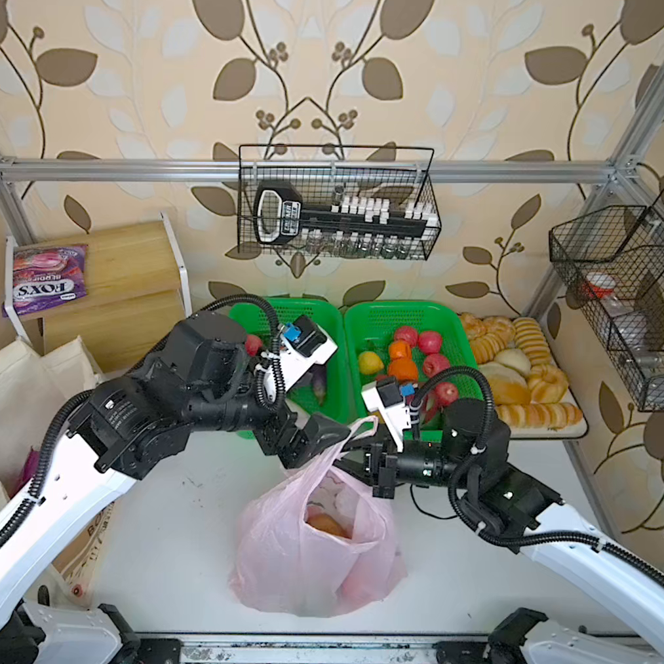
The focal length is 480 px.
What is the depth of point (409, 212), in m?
0.835
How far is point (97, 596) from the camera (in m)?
0.840
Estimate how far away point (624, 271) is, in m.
0.879
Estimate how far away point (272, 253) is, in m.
1.113
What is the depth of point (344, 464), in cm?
65.8
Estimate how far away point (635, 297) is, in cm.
84.4
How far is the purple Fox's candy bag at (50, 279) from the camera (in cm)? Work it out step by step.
Opposite edges: (11, 279), (89, 279)
Actual size ≈ 12.6 cm
Size in pixels = 89 - 11 = 78 px
Depth = focal length * actual size / size in pixels = 480 * 12.6 / 78 = 77.5 cm
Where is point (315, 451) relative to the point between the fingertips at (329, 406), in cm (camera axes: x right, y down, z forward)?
-2.2, 4.7, -5.3
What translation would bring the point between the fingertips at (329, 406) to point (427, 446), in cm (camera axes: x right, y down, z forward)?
13.2, 5.3, 3.7
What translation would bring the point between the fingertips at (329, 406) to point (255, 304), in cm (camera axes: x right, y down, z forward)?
-8.9, -11.4, -7.6
